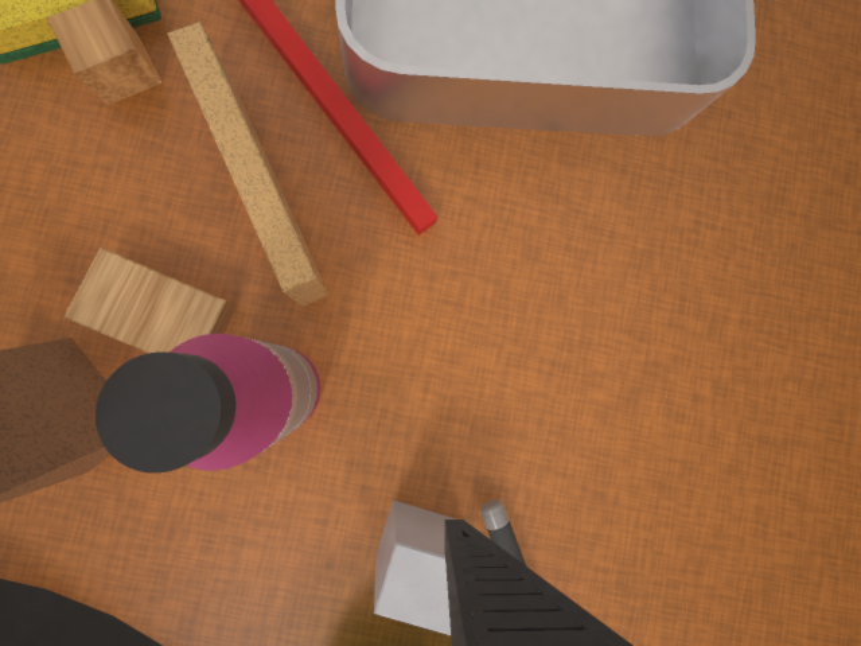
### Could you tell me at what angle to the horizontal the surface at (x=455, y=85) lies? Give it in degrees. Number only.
90

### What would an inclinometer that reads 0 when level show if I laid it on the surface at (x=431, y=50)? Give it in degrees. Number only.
0

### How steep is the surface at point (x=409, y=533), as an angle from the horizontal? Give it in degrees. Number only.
90

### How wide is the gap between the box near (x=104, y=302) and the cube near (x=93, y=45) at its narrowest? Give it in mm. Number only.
83

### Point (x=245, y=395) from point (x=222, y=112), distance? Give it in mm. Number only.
140

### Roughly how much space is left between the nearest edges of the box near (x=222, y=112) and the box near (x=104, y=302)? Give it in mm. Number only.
30

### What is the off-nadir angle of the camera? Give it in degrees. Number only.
8

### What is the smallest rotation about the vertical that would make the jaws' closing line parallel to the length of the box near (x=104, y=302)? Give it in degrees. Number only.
23

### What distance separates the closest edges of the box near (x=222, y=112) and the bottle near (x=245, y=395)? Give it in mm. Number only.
23

